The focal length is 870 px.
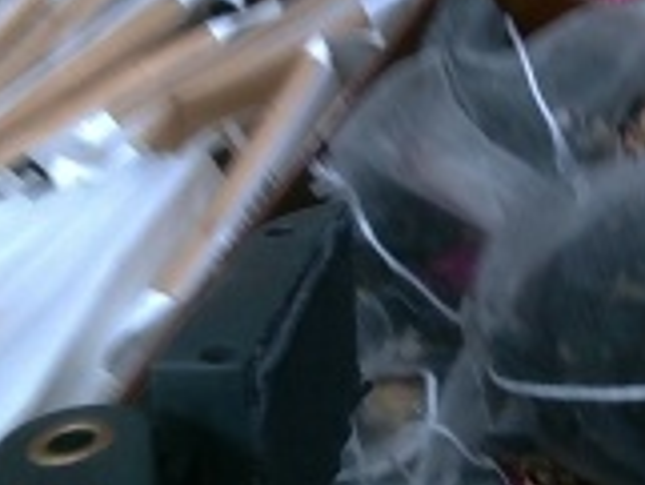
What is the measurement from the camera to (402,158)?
0.123m

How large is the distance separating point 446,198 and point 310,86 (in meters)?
0.032

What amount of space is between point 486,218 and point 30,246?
0.066 m

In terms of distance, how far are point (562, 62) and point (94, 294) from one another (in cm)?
7.5

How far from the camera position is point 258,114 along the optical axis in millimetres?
140

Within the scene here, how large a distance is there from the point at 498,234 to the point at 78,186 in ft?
0.209

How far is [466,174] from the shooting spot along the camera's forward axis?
0.120 metres

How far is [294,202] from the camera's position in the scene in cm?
13.2

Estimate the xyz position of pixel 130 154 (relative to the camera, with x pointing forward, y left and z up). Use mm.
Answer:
(138, 28, 13)

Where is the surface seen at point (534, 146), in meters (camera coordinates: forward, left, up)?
(0.120, -0.030, 0.014)

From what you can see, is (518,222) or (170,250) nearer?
(518,222)

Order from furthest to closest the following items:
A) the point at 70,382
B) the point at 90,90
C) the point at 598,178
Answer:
1. the point at 90,90
2. the point at 70,382
3. the point at 598,178

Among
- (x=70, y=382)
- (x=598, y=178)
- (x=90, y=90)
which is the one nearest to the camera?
(x=598, y=178)

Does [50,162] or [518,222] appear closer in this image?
[518,222]

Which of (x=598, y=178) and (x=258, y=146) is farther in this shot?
(x=258, y=146)

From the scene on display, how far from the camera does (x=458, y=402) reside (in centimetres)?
11.3

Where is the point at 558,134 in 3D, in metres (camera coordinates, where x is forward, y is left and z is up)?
(0.120, -0.034, 0.015)

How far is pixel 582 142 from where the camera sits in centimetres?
11.9

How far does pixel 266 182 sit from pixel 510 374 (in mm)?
47

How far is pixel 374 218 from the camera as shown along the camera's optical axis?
12.5 centimetres

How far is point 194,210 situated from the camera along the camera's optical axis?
13.4 centimetres

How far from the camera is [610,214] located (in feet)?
0.340

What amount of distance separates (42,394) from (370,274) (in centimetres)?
4.7
